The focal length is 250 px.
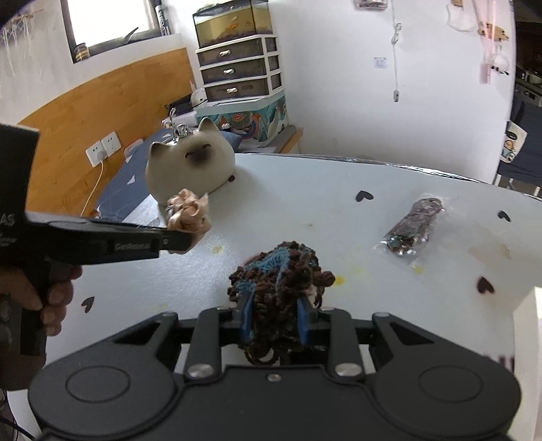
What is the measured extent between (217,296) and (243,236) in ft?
0.33

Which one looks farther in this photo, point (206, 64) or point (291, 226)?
point (206, 64)

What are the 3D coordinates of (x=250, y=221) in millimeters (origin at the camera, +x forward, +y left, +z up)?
(373, 38, 22)

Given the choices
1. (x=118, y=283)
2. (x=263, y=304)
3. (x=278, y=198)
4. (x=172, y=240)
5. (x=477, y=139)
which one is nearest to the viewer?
(x=263, y=304)

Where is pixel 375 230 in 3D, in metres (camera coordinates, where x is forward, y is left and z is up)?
(0.320, -0.133, 0.006)

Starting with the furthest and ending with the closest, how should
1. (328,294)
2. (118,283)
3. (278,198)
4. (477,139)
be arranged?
(477,139) > (278,198) > (118,283) > (328,294)

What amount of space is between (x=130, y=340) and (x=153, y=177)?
1.295 ft

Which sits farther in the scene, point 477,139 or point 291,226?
point 477,139

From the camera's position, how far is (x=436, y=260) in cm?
26.8

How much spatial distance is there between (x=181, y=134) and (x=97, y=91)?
0.79 meters

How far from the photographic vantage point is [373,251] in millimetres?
296

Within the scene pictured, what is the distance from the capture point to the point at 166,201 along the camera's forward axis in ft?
1.39

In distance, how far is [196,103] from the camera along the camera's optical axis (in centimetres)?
113.1

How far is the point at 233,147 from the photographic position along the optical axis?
35.69 inches

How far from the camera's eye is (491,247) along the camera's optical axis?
259mm

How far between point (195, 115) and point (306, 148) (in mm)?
622

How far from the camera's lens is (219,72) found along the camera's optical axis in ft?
3.10

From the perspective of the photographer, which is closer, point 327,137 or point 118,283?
point 118,283

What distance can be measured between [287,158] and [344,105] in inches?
32.04

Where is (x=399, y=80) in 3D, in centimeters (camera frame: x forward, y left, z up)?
(88.0, -55.4, 69.9)

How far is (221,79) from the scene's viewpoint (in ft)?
3.18

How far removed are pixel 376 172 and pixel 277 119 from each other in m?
0.84

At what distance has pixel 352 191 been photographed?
0.39 metres
